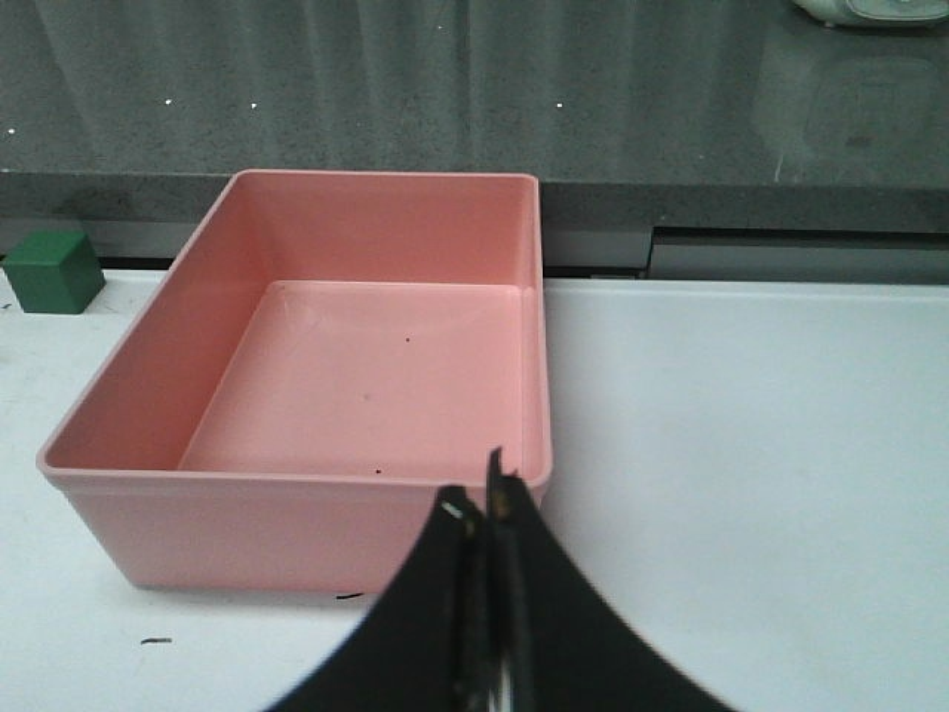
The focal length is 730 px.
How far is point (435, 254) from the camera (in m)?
0.612
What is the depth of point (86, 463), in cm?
37.1
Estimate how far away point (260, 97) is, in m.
0.736
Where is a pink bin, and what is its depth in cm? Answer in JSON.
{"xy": [331, 359], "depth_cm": 54.8}
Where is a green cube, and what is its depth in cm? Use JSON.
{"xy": [54, 273], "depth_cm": 58.1}
